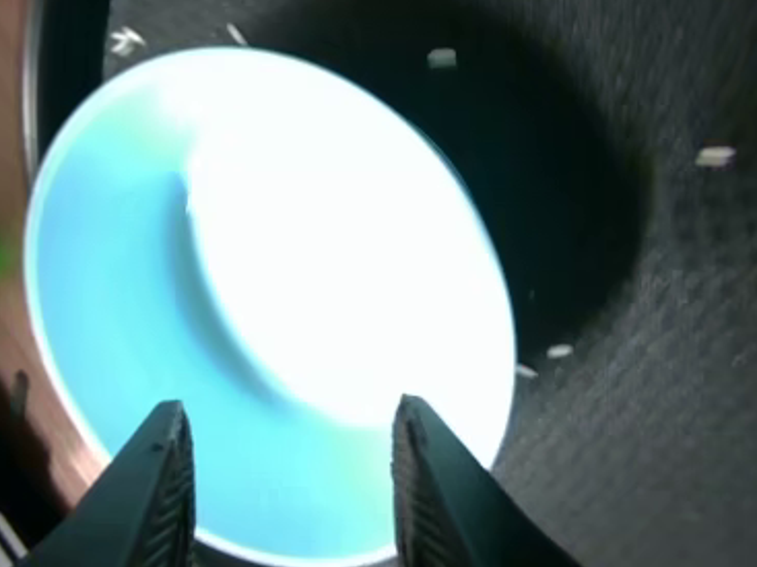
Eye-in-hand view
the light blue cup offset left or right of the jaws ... left 12 millimeters
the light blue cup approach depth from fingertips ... 98 millimeters
